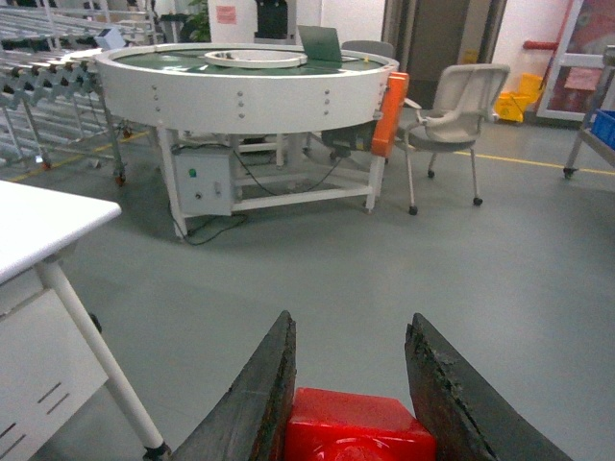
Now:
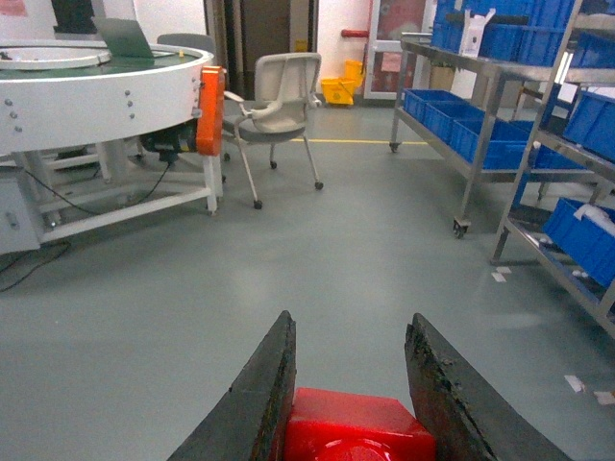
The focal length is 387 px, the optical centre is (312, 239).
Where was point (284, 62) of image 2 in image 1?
[471, 73]
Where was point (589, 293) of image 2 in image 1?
out of view
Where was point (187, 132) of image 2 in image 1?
[365, 132]
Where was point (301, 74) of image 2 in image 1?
[485, 86]
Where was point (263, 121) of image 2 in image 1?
[436, 130]
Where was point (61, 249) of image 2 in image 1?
[240, 219]
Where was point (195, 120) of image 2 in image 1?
[375, 122]
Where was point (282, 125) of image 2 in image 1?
[453, 135]
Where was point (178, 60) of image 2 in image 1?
[362, 65]
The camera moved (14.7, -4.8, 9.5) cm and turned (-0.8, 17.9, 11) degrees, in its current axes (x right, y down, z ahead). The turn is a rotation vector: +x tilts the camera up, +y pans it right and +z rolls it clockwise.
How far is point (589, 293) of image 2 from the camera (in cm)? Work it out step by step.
Same point in image 1: out of view, so can't triangulate
Depth by eye ≈ 137.2 cm
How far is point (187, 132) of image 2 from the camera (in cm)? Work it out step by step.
Same point in image 1: (365, 132)
Lens distortion: small
Without the rotation = (365, 132) rotated by (0.8, -17.9, -11) degrees = (221, 128)
Shift in x = 221 - 187 = 34 px
Pixels from centre = 221 - 312 = -91 px
Depth = (focal length · move right - pixels from centre · move ahead) / shift = (387 · 14.7 - (-91) · 9.5) / 34 = (5688.9 - (-864.5)) / 34 = 6553.4 / 34 = 192.7 cm
